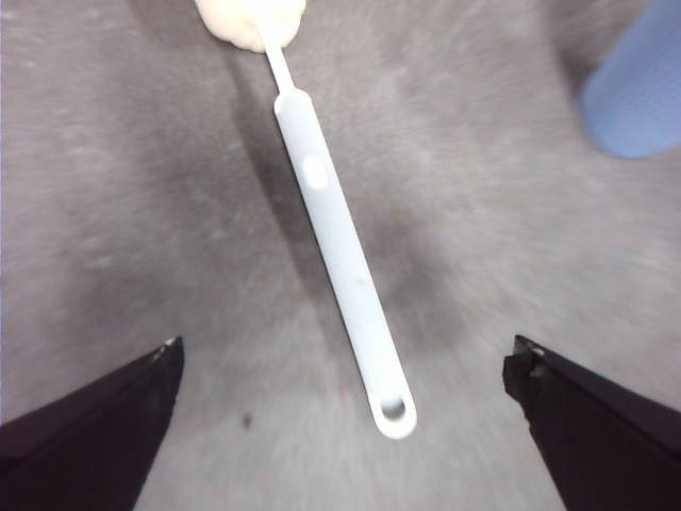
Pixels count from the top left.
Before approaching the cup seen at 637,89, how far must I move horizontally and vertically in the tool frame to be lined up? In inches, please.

5.6 inches to the right, 2.6 inches up

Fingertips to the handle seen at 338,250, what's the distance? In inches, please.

approx. 3.8 inches

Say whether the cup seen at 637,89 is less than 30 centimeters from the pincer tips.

yep

